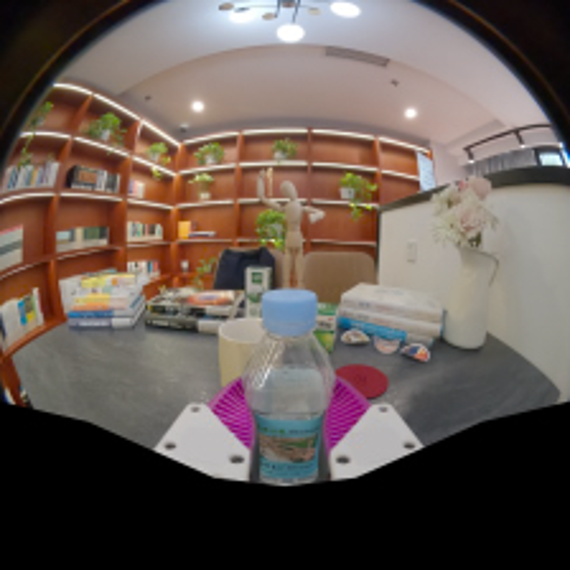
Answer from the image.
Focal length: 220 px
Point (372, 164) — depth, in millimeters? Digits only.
2297

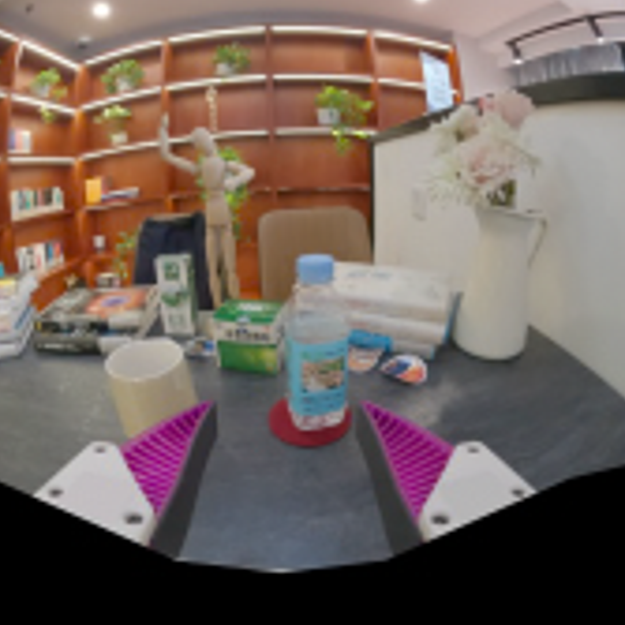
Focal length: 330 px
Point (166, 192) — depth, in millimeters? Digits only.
2188

